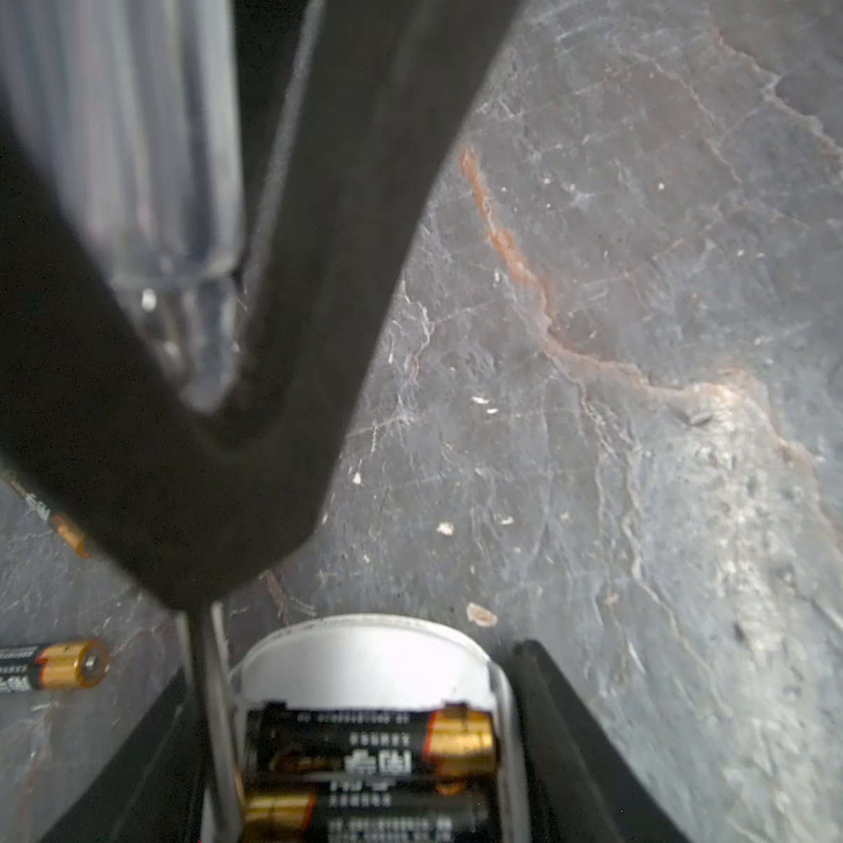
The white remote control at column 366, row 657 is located 0.6 centimeters from the end effector's fingertips.
